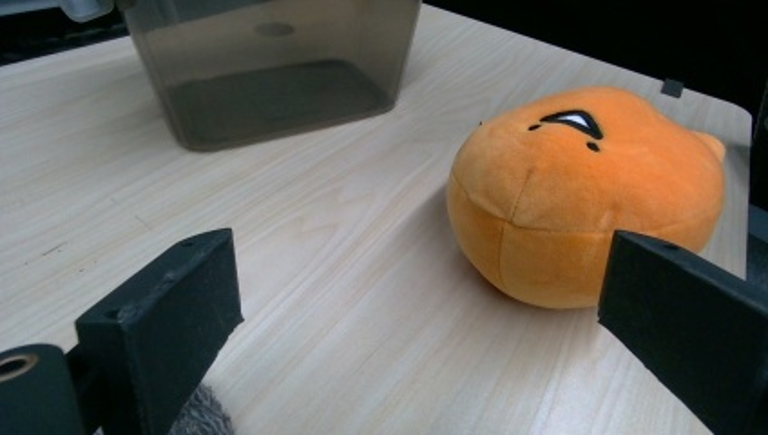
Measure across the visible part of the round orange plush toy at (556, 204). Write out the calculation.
Actual size ~ 12.3 cm
Endpoints: (464, 253), (695, 132)
Size in pixels = sqrt((695 - 464)**2 + (253 - 132)**2) = 261 px
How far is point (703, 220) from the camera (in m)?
0.165
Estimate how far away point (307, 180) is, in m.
0.289
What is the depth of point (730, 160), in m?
0.360
